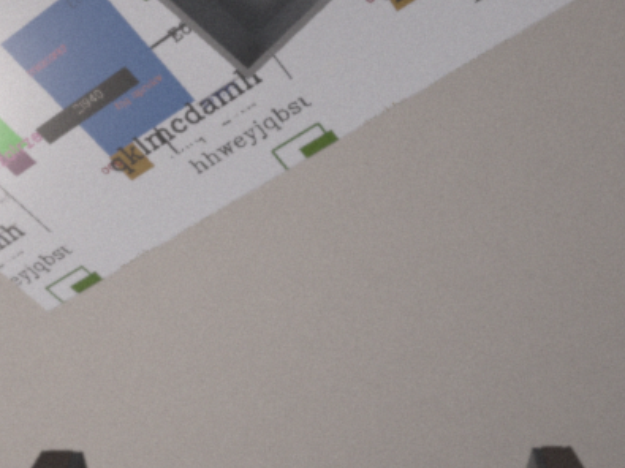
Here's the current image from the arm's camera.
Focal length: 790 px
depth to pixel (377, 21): 43.3 centimeters.
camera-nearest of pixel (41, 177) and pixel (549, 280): Pixel (41, 177).
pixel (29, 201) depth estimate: 50.8 centimeters.
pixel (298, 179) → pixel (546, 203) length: 43.4 centimeters.
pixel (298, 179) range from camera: 134.5 centimeters.
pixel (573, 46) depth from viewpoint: 119.4 centimeters.
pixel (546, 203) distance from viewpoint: 136.4 centimeters.
